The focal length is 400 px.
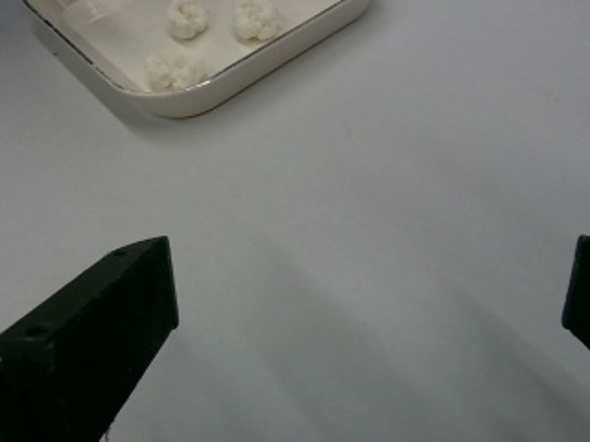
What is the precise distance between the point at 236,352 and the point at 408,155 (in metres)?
0.09

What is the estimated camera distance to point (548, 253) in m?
0.12

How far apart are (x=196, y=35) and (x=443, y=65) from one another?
123 millimetres

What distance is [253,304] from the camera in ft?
0.41

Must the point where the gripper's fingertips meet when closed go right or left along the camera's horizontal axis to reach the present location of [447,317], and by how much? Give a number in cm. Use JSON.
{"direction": "right", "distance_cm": 2.6}

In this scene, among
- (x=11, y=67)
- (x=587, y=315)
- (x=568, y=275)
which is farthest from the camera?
(x=11, y=67)

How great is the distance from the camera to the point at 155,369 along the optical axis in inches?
4.65

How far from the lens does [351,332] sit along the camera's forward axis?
11.6 centimetres

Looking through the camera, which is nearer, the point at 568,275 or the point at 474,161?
the point at 568,275

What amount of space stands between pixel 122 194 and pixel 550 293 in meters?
0.15

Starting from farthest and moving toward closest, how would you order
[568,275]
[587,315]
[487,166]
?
[487,166] → [568,275] → [587,315]

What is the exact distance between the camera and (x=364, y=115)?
166 mm

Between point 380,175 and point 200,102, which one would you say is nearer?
point 380,175

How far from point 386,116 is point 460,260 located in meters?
0.07

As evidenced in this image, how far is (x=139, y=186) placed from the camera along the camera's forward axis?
0.519 feet

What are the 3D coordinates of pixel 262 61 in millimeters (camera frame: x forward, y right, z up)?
(173, -13, 68)

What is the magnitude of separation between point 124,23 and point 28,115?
7.3 centimetres

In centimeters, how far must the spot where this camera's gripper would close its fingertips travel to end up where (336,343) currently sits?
2.8

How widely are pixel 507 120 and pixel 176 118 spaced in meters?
0.14

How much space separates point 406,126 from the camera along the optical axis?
0.524 feet

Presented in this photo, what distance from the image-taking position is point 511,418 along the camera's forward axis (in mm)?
98

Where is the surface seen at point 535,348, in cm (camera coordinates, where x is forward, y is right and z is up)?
(10.7, 6.8, -3.6)

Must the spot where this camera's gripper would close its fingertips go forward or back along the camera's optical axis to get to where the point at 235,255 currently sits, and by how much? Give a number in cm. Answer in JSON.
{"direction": "forward", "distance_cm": 2.5}

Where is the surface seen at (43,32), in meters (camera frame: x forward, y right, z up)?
(0.229, -0.136, 0.103)

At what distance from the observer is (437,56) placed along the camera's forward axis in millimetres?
182

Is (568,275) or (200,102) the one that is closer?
(568,275)

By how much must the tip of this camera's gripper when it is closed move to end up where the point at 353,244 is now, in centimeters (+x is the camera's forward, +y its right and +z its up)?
(2.2, 0.1, 0.1)
